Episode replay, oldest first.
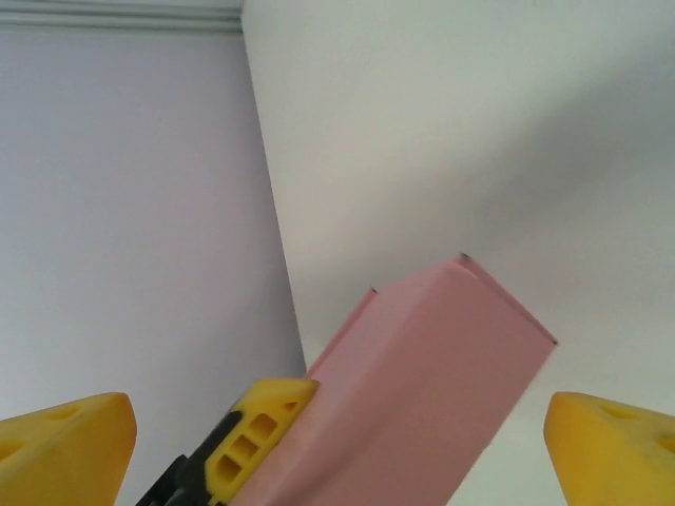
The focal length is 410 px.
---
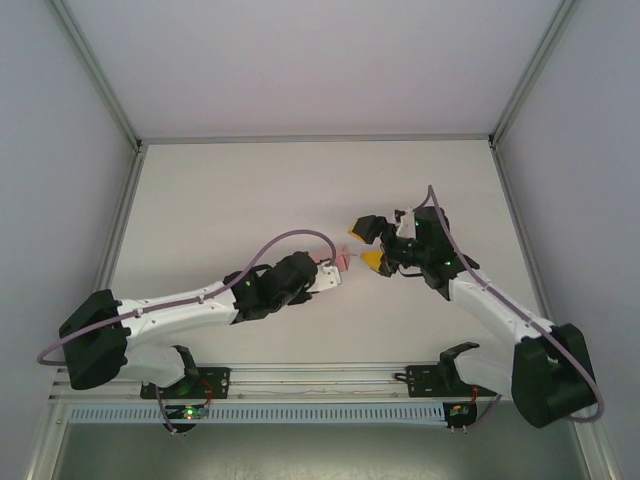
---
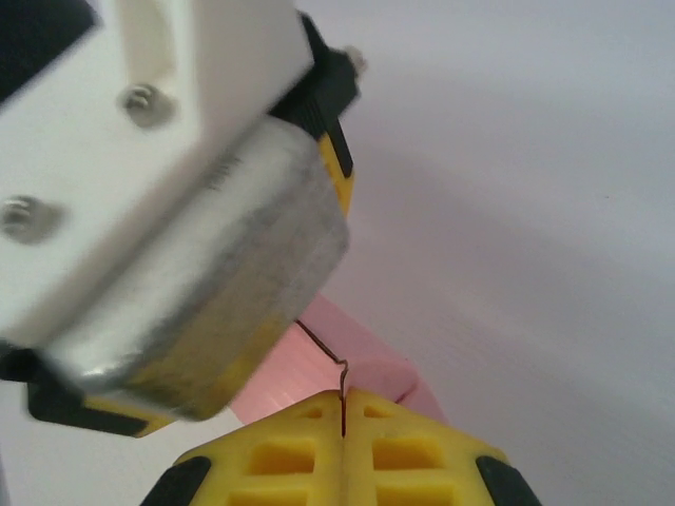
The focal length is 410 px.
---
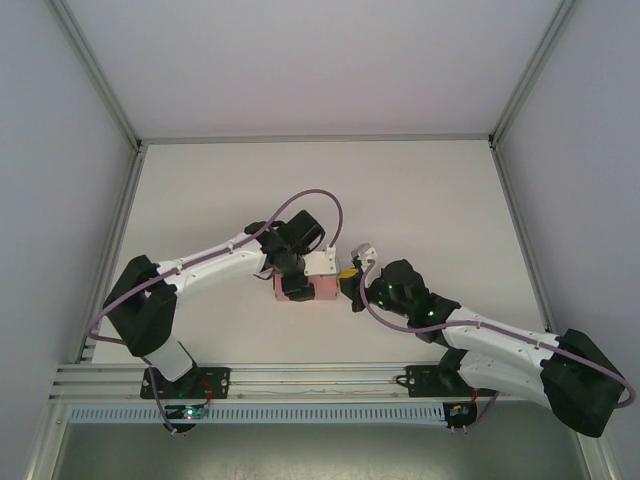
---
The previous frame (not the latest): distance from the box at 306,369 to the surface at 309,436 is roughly 4.2 cm
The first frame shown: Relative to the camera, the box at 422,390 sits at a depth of 11.7 cm.
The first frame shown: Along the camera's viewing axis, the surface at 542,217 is 22.1 cm out.
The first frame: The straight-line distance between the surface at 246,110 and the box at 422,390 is 77.6 cm.
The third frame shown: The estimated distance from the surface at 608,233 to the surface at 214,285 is 25.0 cm.
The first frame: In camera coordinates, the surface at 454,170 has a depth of 28.0 cm.
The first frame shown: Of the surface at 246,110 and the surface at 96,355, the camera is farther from the surface at 246,110.
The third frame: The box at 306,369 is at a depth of 11.3 cm.
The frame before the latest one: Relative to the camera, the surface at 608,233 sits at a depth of 23.5 cm.
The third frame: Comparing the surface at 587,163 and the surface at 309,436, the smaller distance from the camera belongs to the surface at 309,436.
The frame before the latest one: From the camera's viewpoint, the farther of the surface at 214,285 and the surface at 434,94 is the surface at 434,94.
